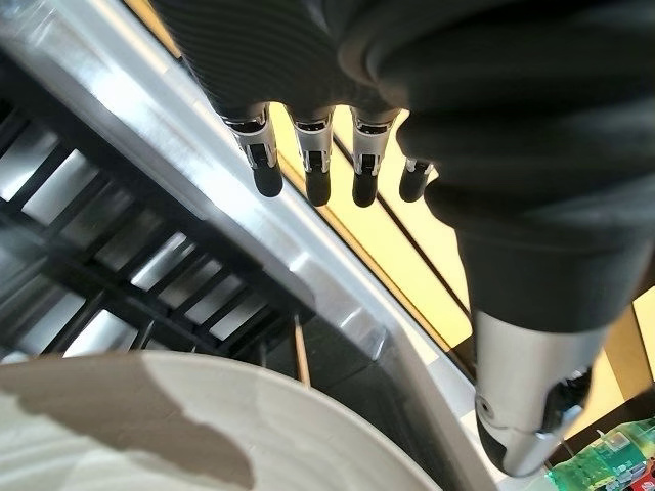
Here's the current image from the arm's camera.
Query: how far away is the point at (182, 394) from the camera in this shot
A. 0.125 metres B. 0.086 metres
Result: A
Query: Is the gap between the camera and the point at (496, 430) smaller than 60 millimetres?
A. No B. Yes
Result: A
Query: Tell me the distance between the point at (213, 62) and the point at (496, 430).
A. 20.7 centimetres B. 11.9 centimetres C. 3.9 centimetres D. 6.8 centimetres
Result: B
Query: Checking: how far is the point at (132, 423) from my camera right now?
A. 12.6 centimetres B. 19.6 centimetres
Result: A
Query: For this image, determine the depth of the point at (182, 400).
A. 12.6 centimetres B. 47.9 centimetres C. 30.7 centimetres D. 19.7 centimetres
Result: A
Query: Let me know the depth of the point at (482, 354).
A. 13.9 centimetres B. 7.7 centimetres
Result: B
